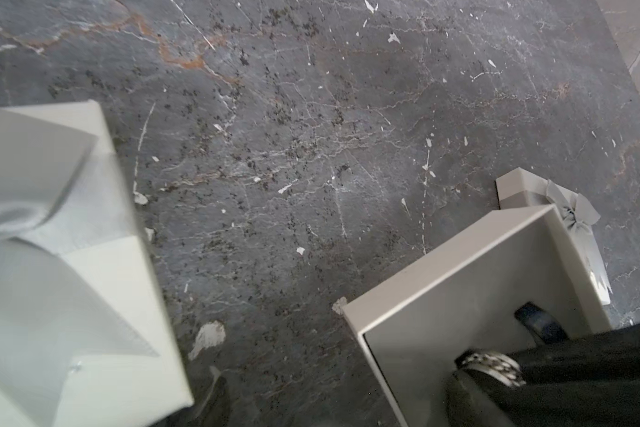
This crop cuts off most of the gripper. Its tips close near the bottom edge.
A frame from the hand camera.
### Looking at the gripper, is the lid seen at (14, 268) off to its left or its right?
left

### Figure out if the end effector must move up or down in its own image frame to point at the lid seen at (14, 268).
up

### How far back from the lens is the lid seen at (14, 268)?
61 millimetres

